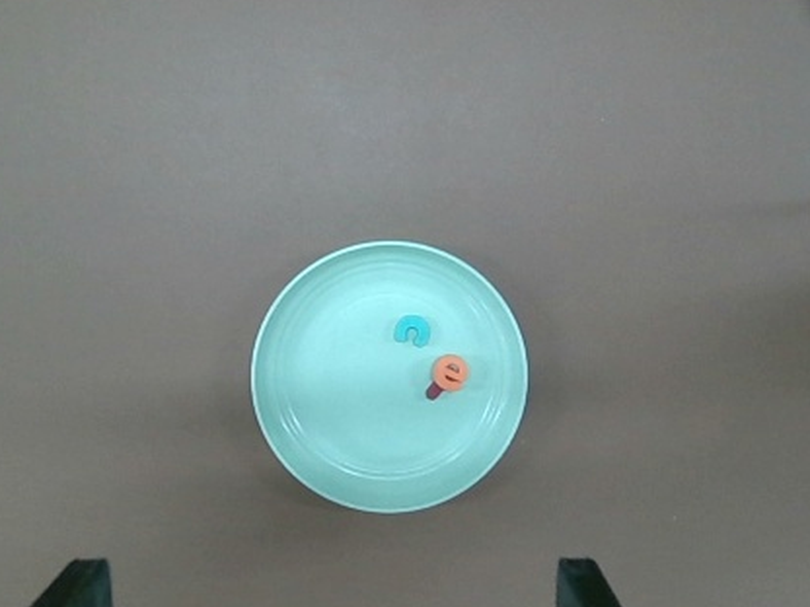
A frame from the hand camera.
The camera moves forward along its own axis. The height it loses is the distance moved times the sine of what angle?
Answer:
about 83°
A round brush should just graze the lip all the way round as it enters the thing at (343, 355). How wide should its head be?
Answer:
about 185 millimeters
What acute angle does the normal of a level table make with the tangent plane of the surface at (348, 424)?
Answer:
about 88°
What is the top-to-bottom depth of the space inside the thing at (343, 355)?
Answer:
about 19 millimeters
